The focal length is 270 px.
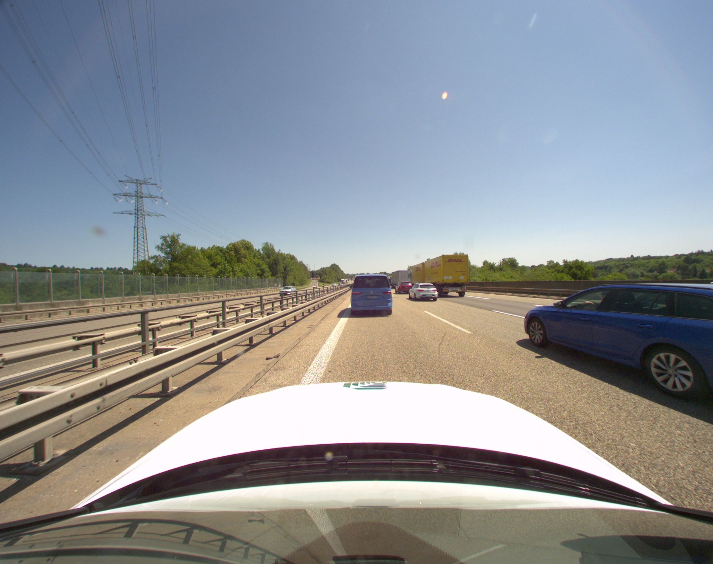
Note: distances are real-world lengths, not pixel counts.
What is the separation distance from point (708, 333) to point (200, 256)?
89177 mm

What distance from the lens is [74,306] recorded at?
22.0 m

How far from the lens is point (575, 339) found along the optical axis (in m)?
5.04

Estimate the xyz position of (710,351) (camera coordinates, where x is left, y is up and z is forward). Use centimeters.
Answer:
(-399, -80, 305)

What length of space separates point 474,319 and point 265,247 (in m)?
76.9

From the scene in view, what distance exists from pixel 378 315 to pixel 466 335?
16.3 ft

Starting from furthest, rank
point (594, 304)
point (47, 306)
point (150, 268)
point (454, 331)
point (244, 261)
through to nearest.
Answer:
point (244, 261) → point (150, 268) → point (47, 306) → point (454, 331) → point (594, 304)

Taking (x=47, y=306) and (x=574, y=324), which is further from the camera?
(x=47, y=306)

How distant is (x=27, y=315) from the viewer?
711 inches

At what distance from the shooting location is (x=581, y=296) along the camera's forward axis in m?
5.12

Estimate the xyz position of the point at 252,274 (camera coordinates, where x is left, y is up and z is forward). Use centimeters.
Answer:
(2676, 135, 6524)

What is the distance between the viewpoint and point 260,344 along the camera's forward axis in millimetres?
6165

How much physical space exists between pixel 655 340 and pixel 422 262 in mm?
31149

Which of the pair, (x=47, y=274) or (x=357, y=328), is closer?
(x=357, y=328)

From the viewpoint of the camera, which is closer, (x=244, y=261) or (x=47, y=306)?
(x=47, y=306)

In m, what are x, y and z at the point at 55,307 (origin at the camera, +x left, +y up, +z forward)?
(23.82, -2.08, 20.76)

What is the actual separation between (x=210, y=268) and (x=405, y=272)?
179 ft

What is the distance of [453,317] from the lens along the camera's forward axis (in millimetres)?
11267

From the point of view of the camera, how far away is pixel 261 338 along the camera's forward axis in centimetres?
688

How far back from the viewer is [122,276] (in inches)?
1054

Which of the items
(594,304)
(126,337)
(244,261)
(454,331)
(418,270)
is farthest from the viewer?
(244,261)

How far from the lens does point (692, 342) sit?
322 centimetres

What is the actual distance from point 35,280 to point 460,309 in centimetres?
2994
